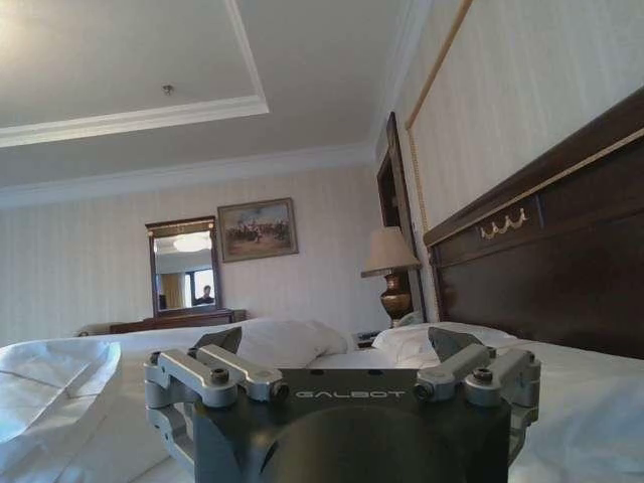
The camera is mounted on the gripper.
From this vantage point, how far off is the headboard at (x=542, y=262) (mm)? 1161 millimetres
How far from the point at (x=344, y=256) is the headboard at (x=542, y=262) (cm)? 293.7 centimetres
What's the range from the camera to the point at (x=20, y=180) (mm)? 4028 millimetres
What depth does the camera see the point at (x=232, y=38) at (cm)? 254.2 centimetres
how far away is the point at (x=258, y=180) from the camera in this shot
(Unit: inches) 165.4 inches
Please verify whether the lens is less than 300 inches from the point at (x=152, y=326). Yep
